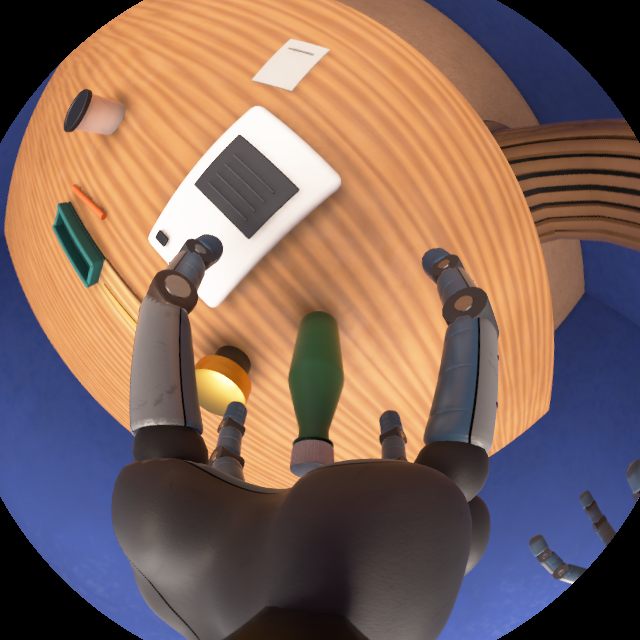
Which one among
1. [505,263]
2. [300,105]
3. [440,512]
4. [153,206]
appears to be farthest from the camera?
[505,263]

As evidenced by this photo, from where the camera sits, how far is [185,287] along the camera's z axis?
78 mm

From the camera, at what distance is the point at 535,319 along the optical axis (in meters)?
0.256

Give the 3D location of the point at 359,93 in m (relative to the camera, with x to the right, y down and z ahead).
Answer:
(0.043, -0.245, 0.145)

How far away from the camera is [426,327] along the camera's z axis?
10.46 inches

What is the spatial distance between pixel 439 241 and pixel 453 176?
83 mm

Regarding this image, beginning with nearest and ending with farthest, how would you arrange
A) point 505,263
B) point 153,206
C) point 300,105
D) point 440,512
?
point 440,512, point 300,105, point 153,206, point 505,263

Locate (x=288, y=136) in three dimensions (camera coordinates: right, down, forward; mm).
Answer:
(-29, -169, 152)

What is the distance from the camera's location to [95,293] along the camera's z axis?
248mm

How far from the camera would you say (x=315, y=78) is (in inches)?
5.36

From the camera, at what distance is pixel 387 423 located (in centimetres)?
18.6

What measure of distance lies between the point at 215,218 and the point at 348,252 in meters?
0.144

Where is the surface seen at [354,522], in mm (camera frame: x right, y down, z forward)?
(4, 26, 20)

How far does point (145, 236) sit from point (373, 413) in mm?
436

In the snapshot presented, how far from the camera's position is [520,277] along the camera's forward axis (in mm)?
228

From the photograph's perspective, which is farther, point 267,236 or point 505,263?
point 505,263

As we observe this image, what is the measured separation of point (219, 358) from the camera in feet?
0.776

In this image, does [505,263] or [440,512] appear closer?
[440,512]

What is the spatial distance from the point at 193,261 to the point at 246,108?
8.40 inches

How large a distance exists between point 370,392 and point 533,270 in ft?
1.080

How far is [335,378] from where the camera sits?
16.3cm

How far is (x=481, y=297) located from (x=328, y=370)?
0.120 meters
